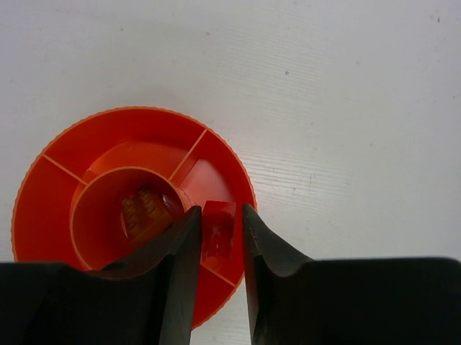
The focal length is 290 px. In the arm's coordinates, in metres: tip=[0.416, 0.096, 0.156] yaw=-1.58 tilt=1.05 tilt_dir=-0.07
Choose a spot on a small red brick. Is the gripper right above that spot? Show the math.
Small red brick: at (218, 233)
Going straight down, the gripper lands at: (221, 211)
Offset right in the image ~ -0.001 m
Offset up in the image ~ -0.011 m
Image right, in the arm's axes = (cos(yaw), sin(yaw)) = (cos(-1.58), sin(-1.58)) = (-0.009, -1.000)
Image up, in the arm's axes = (-sin(yaw), cos(yaw)) = (1.000, -0.009)
Move = offset right * image right + offset up * image up = -0.001 * (-0.009, -1.000) + (-0.011) * (1.000, -0.009) = (-0.011, 0.001) m
New position = tip + move = (0.416, 0.096) + (-0.011, 0.001) = (0.405, 0.097) m
Distance to move = sqrt((-0.011)**2 + 0.001**2) = 0.011 m
Lined up (within 0.02 m)? 0.011 < 0.02, so yes
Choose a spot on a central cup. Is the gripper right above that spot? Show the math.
Central cup: at (97, 223)
Going straight down, the gripper lands at: (221, 211)
Offset right in the image ~ -0.074 m
Offset up in the image ~ -0.006 m
Image right, in the arm's axes = (cos(yaw), sin(yaw)) = (cos(-1.58), sin(-1.58)) = (-0.009, -1.000)
Image up, in the arm's axes = (-sin(yaw), cos(yaw)) = (1.000, -0.009)
Move = offset right * image right + offset up * image up = -0.074 * (-0.009, -1.000) + (-0.006) * (1.000, -0.009) = (-0.005, 0.074) m
New position = tip + move = (0.416, 0.096) + (-0.005, 0.074) = (0.411, 0.170) m
Distance to move = sqrt((-0.005)**2 + 0.074**2) = 0.074 m
Lined up (within 0.02 m)? 0.074 >= 0.02, so no
